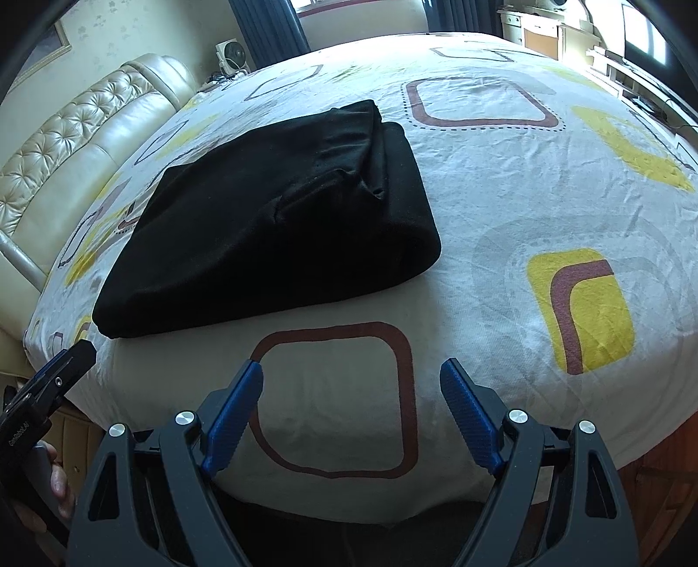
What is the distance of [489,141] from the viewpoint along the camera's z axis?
0.709ft

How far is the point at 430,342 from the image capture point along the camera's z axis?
0.13 meters

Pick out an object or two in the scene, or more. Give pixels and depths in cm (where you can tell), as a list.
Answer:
- cream tufted leather headboard [79, 144]
- folded pants [279, 218]: 13.7 cm

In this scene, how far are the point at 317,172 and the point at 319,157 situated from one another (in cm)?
2.8

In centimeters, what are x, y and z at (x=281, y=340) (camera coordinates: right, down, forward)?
(-4.3, 3.0, 15.5)

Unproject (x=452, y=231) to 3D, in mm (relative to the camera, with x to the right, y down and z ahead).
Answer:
(67, -40, 166)

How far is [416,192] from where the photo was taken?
0.15 meters

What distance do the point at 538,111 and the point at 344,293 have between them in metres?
0.38

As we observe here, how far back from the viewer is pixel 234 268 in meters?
0.14

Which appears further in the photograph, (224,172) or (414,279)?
(224,172)

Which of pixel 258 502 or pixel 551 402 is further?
pixel 258 502

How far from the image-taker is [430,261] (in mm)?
147

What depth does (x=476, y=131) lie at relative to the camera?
23.1 cm

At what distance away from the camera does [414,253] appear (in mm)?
143

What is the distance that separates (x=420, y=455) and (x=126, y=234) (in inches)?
20.36

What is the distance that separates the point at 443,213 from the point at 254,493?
229mm

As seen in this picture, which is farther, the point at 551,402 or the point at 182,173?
the point at 182,173

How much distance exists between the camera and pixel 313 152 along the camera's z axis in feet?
0.59
